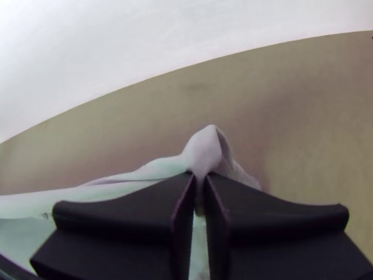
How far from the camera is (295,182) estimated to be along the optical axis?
16.7 cm

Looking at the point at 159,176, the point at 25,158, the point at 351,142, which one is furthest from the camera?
the point at 25,158

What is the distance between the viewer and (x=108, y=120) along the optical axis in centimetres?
26.9

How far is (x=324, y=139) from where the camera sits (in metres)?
0.171

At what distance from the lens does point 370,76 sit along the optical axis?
17.1 centimetres

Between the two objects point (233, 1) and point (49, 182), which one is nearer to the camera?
point (233, 1)

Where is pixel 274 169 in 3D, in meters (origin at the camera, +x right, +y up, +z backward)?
(0.082, -0.029, -0.179)

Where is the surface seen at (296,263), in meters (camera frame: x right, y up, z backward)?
(0.021, -0.026, -0.032)

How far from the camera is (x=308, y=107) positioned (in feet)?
0.619

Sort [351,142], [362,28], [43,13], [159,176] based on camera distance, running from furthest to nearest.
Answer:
[362,28], [43,13], [351,142], [159,176]

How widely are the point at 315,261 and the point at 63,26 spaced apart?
1.031ft

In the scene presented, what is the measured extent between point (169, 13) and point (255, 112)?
0.531ft

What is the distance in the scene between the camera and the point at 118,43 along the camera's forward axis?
25.1cm

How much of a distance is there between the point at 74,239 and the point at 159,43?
0.272 m

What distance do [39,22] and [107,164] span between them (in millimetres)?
217

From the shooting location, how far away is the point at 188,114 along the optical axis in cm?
23.2

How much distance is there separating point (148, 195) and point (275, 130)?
6.50 inches

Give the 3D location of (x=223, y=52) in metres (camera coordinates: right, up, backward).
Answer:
(0.051, 0.122, -0.266)

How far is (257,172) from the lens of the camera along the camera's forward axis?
7.22 inches

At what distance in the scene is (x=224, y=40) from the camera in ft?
0.865

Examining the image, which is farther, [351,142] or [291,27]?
[291,27]

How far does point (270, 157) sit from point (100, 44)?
25.8 centimetres

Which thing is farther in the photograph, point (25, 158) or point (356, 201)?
point (25, 158)
